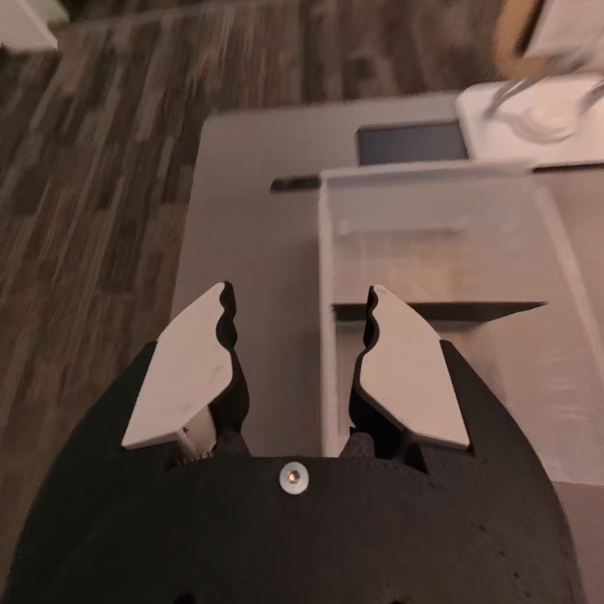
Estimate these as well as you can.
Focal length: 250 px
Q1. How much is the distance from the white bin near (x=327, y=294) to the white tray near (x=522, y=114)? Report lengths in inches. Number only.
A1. 17.2

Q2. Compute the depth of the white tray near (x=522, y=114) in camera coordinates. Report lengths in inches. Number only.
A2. 15.1

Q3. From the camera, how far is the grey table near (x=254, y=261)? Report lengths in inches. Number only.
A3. 14.2

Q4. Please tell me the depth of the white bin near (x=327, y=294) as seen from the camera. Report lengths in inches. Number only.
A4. 9.7

